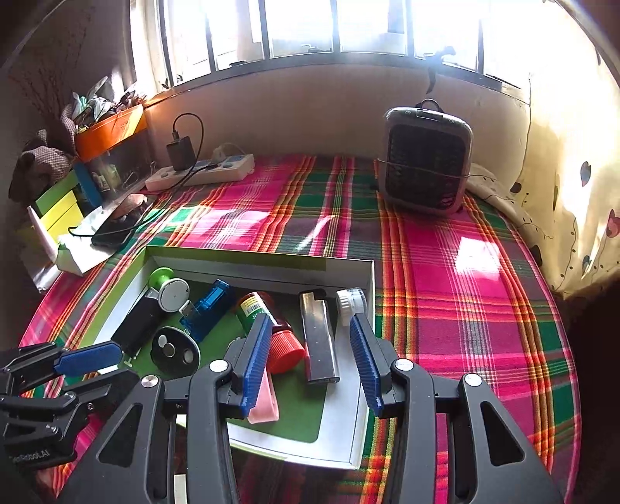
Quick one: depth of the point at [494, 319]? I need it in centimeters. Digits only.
16.8
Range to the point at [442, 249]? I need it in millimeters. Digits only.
240
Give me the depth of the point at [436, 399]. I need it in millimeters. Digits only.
63
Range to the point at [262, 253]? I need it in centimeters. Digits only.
20.0
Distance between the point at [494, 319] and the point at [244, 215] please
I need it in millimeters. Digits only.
316
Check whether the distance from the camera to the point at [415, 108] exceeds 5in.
Yes
